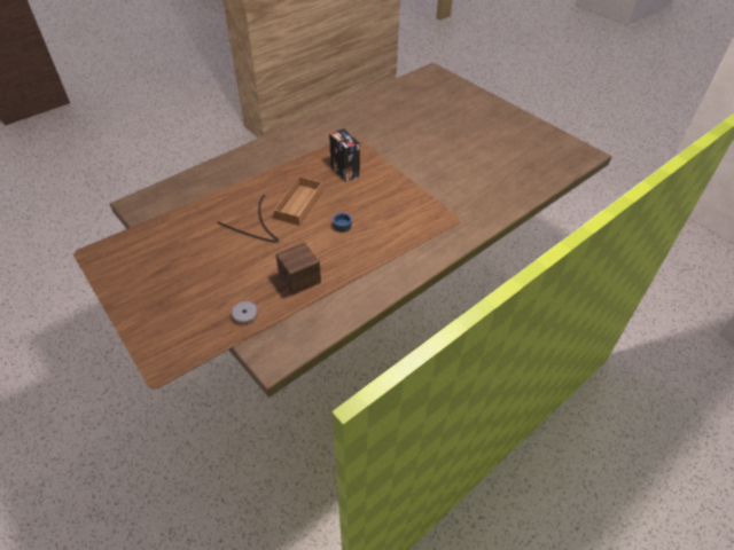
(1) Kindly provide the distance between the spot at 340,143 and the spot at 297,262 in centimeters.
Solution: 32.2
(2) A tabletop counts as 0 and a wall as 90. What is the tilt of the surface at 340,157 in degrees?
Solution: 90
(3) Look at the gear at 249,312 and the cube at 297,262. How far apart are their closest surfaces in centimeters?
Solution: 6.8
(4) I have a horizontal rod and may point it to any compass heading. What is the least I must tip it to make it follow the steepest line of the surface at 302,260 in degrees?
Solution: 1
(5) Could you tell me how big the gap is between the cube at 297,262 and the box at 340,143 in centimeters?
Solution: 25.3
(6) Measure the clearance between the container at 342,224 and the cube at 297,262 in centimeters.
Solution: 10.3
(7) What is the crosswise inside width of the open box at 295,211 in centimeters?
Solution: 5.1
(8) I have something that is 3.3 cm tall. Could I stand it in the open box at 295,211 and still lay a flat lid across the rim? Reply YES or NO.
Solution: NO
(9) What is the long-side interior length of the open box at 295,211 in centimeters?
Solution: 11.3
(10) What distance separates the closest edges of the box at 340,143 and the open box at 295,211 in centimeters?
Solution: 5.6
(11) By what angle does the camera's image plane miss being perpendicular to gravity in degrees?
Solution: 42
